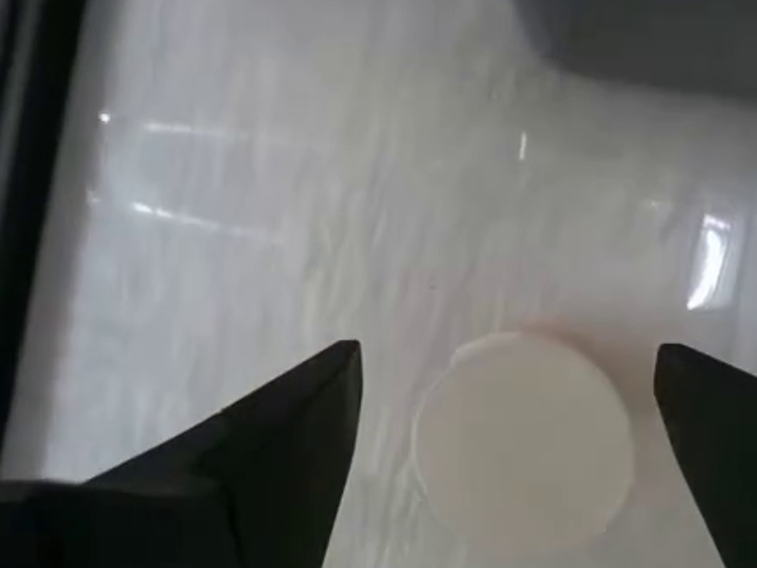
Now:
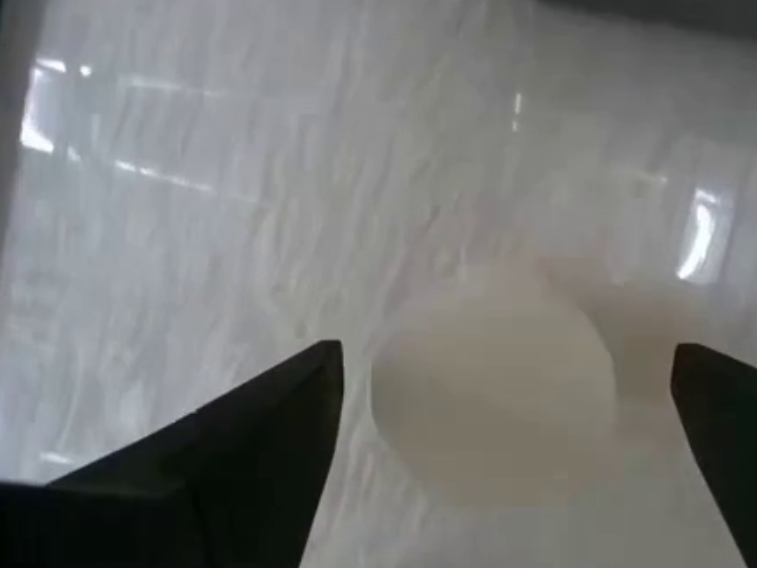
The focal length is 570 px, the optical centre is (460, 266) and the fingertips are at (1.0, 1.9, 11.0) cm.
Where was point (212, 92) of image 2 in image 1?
[261, 149]
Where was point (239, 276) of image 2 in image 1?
[289, 326]
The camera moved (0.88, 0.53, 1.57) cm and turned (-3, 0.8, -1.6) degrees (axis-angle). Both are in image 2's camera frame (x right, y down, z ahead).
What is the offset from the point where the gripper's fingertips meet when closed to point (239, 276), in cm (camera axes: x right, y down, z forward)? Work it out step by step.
Match in image 1: (289, 326)
Lens distortion: small
With the camera's turn undone = (289, 326) rotated by (3, -0.8, 1.6) degrees = (280, 291)
Disparity in x = 280 - 239 = 41 px
Pixels from centre = 280 - 460 = -180 px
Depth = (focal length * move right - pixels from centre * move ahead) / disparity = (570 * 0.88 - (-180) * 1.57) / 41 = (501.6 - (-282.6)) / 41 = 784.2 / 41 = 19.1 cm
Right of the camera = (x - centre x) * depth / focal length = (239 - 460) * 19.1 / 570 = -7.4 cm
Down from the camera = (y - centre y) * depth / focal length = (276 - 266) * 19.1 / 570 = 0.3 cm
From the fingertips = (right, down, depth) - fingertips = (-7.4, 0.3, 19.1) - (1.0, 1.9, 11.0) = (-8.4, -1.6, 8.1) cm
If I closed now, would that point be between the fingertips? no
